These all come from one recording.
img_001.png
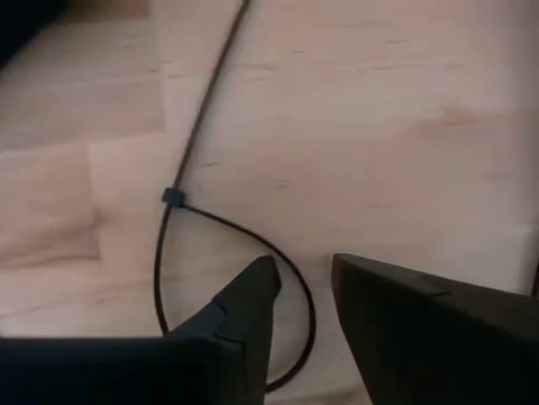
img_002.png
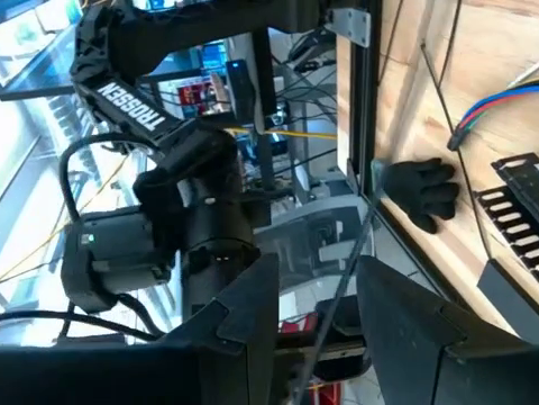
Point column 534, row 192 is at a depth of 31.3 centimeters.
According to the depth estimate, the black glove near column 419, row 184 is 52.5 centimeters from the camera.
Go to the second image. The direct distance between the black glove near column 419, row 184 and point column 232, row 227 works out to 35.0 centimeters.
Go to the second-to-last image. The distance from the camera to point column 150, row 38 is 10.7 centimeters.
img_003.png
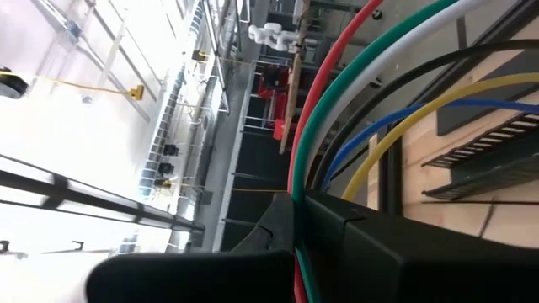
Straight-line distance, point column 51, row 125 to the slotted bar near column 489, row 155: 314.8 centimeters.
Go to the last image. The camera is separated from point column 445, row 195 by 37.9 centimeters.
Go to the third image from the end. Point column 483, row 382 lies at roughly 4.8 centimeters from the camera.
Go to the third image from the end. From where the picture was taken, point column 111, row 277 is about 10.7 centimeters away.
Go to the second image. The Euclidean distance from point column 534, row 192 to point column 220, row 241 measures 28.3 centimeters.
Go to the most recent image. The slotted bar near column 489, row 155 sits 34.0 centimeters from the camera.
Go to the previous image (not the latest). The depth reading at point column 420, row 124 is 52.2 centimeters.
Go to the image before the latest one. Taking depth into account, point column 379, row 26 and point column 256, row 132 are 60.1 centimeters apart.
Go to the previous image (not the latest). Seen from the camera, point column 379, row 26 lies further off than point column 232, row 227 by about 28.0 centimeters.
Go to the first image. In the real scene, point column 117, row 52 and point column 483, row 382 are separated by 11.6 centimeters, point to point.
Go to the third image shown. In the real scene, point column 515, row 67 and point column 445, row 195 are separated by 17.9 centimeters, point to point.
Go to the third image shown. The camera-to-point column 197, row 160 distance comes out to 462.2 centimeters.
